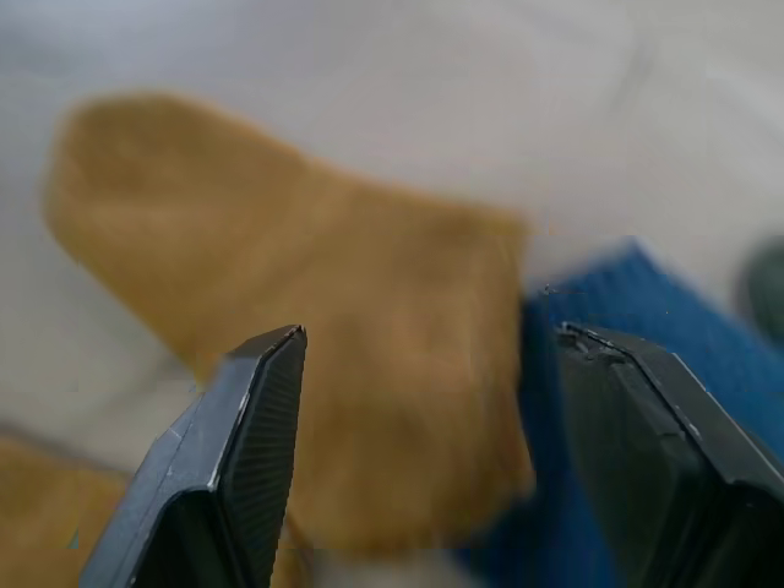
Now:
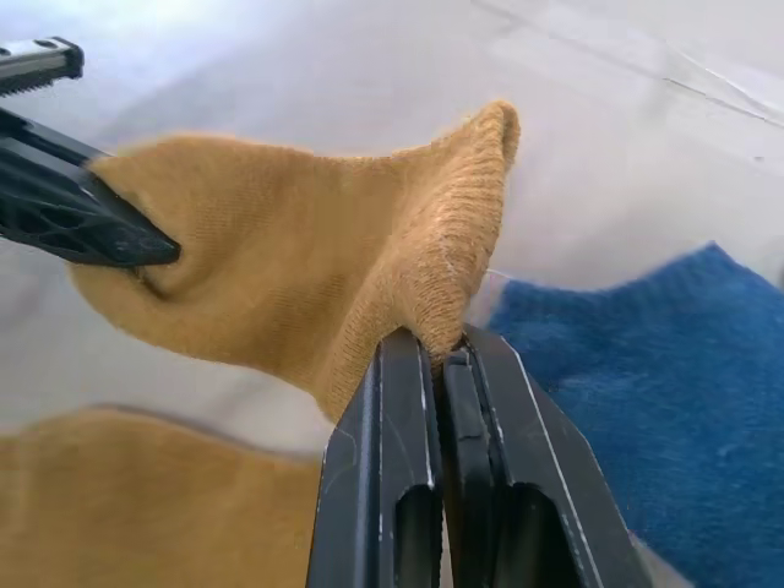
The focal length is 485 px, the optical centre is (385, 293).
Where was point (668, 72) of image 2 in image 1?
[628, 45]
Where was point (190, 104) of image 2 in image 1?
[74, 39]
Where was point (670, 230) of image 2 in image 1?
[620, 220]
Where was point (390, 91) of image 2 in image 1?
[315, 41]
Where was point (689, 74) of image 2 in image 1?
[650, 48]
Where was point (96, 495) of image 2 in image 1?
out of view
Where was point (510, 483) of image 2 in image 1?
on the gripper
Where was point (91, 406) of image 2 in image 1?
out of view
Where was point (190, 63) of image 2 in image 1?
out of view
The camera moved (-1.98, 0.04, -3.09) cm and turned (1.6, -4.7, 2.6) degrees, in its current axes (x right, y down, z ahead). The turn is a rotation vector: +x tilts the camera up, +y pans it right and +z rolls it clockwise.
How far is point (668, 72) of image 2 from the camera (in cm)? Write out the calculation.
Match in image 1: (628, 45)
Lens distortion: small
Without the rotation = (628, 45) rotated by (-1.6, 4.7, -2.6) degrees = (664, 39)
Parallax in y = 39 - 72 = -33 px
Pixels from centre = 39 - 293 = -254 px
Depth = (focal length × move down - pixels from centre × move ahead) / parallax = (485 × 0.04 - (-254) × (-3.09)) / (-33) = (19.4 - 784.86) / (-33) = -765.46 / (-33) = 23.2 cm
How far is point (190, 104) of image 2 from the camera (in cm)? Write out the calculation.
Match in image 1: (74, 39)
Lens distortion: small
Without the rotation = (74, 39) rotated by (-1.6, 4.7, -2.6) degrees = (121, 80)
Parallax in x = 121 - 190 = -69 px
Pixels from centre = 121 - 385 = -264 px
Depth = (focal length × move right - pixels from centre × move ahead) / parallax = (485 × (-1.98) - (-264) × (-3.09)) / (-69) = (-960.3 - 815.76) / (-69) = -1776.06 / (-69) = 25.7 cm
